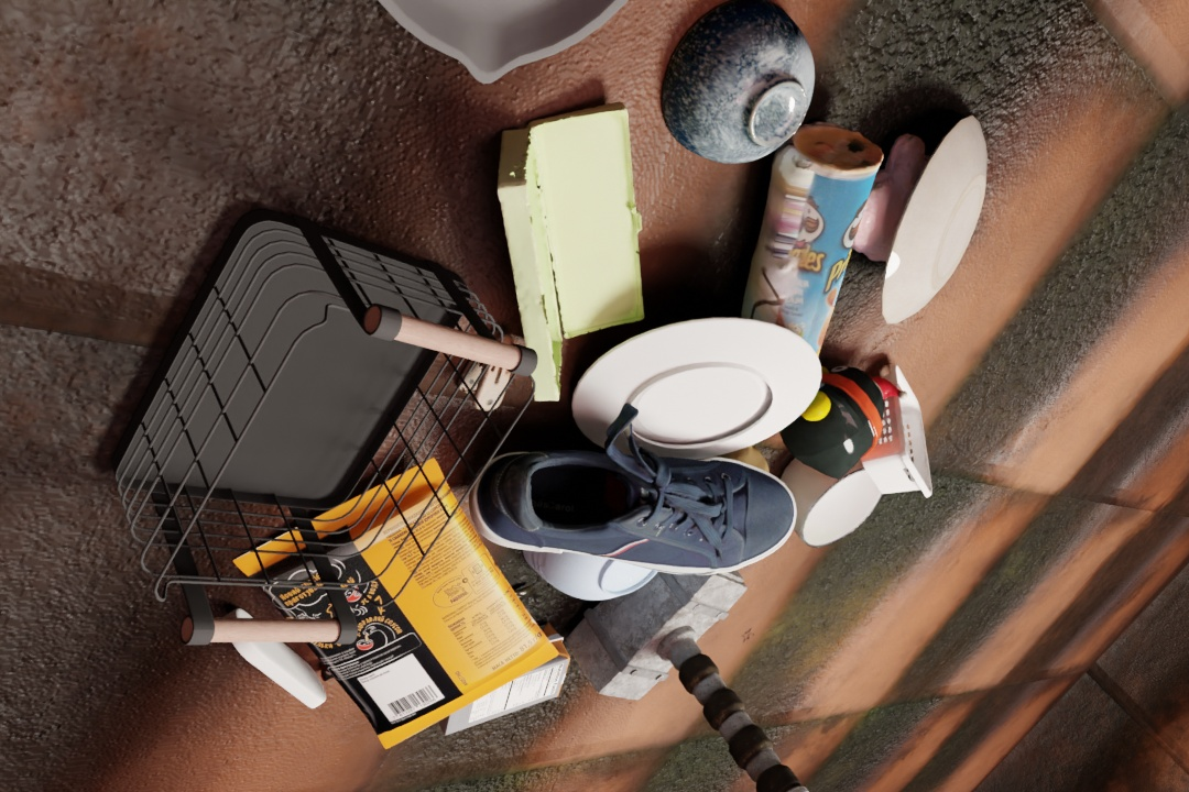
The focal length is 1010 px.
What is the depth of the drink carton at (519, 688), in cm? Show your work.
Endpoints: (445, 734), (554, 629)
Physical span ≈ 14.8 cm
Apparent span = √((554 − 445)² + (734 − 629)²) = 151 px
Distance from the camera = focal length × physical span / apparent span = 1010 × 14.8 / 151 = 99.0 cm
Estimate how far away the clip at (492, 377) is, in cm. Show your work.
Endpoints: (513, 335), (480, 410)
Physical span ≈ 5.9 cm
Apparent span = √((513 − 480)² + (410 − 335)²) = 82 px
Distance from the camera = focal length × physical span / apparent span = 1010 × 5.9 / 82 = 72.7 cm
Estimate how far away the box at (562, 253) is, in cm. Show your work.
Endpoints: (525, 127), (558, 400)
Physical span ≈ 18.9 cm
Apparent span = √((558 − 525)² + (400 − 127)²) = 275 px
Distance from the camera = focal length × physical span / apparent span = 1010 × 18.9 / 275 = 69.4 cm
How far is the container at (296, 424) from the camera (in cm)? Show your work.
Endpoints: (139, 556), (498, 326)
Physical span ≈ 26.3 cm
Apparent span = √((498 − 139)² + (556 − 326)²) = 426 px
Distance from the camera = focal length × physical span / apparent span = 1010 × 26.3 / 426 = 62.4 cm
